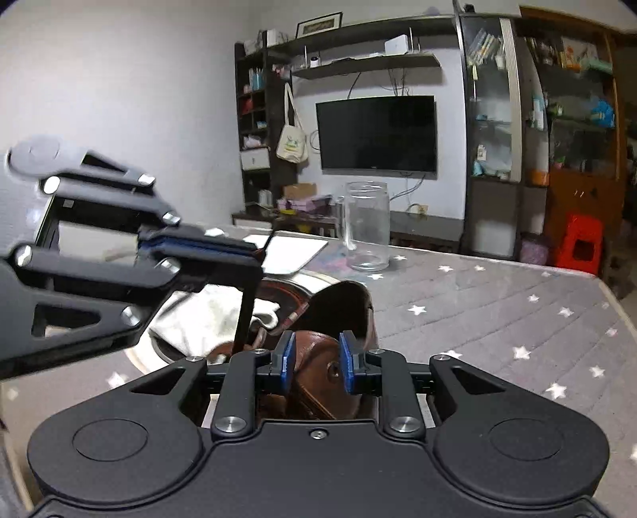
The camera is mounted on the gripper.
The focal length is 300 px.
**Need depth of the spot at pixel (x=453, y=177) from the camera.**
206 cm.

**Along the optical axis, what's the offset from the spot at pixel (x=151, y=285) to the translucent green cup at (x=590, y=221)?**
Not found.

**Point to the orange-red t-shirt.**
Not in this picture.

